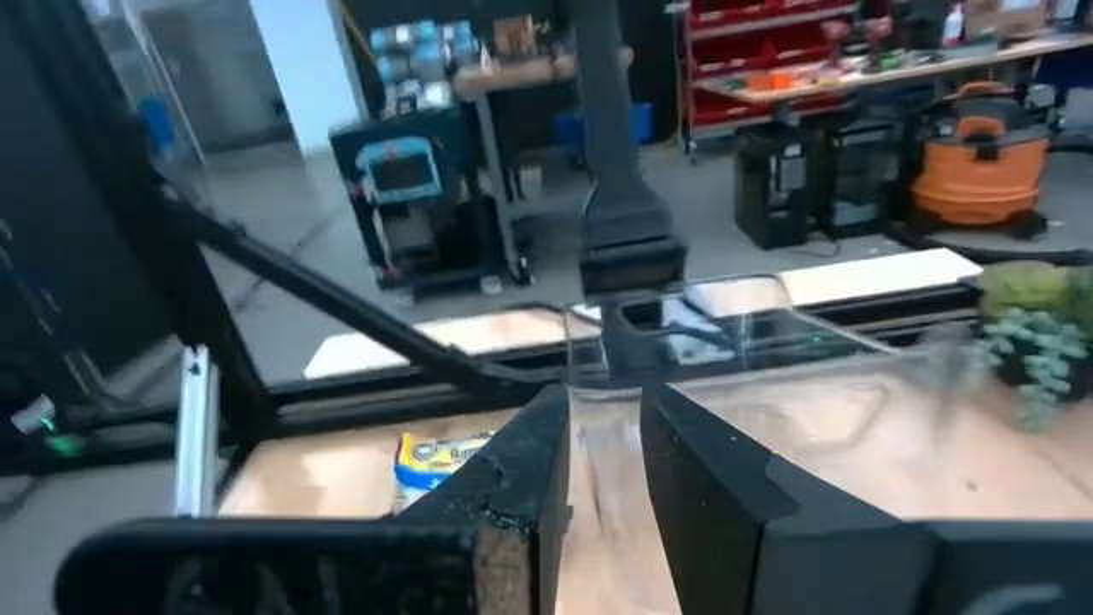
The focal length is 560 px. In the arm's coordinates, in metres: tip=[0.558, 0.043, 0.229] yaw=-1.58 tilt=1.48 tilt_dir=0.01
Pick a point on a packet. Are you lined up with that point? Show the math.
Packet: at (431, 458)
Going straight down, the gripper lands: below the image
Offset right in the image ≈ -0.135 m
Offset up in the image ≈ 0.229 m
Image right, in the arm's axes = (cos(yaw), sin(yaw)) = (cos(-1.58), sin(-1.58)) = (-0.009, -1.000)
Image up, in the arm's axes = (-sin(yaw), cos(yaw)) = (1.000, -0.009)
Move = offset right * image right + offset up * image up = -0.135 * (-0.009, -1.000) + 0.229 * (1.000, -0.009) = (0.230, 0.133) m
Target = tip + move = (0.558, 0.043) + (0.230, 0.133) = (0.788, 0.176) m
Length of the move = sqrt(0.230^2 + 0.133^2) = 0.266 m
Lined up (within 0.02 m)? 0.266 >= 0.02, so no
